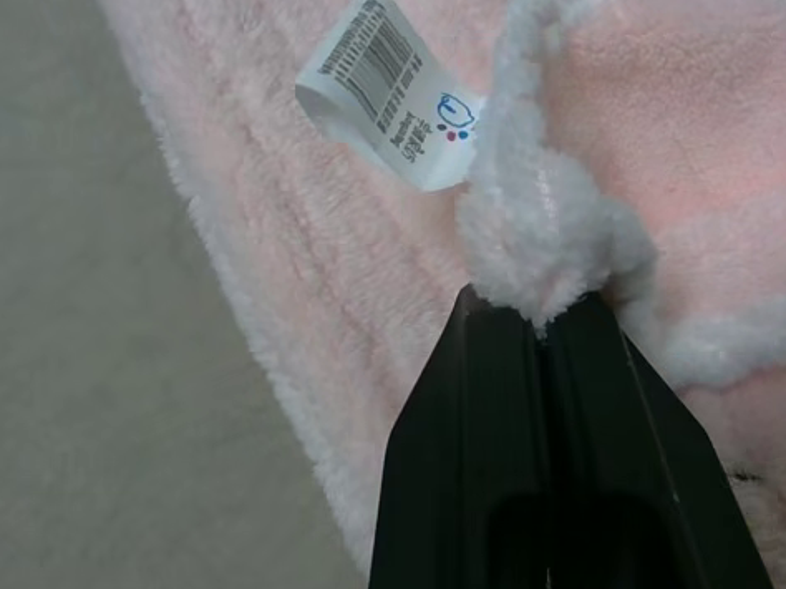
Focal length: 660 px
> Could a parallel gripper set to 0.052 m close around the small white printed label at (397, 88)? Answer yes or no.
yes
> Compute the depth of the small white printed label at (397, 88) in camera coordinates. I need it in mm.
96
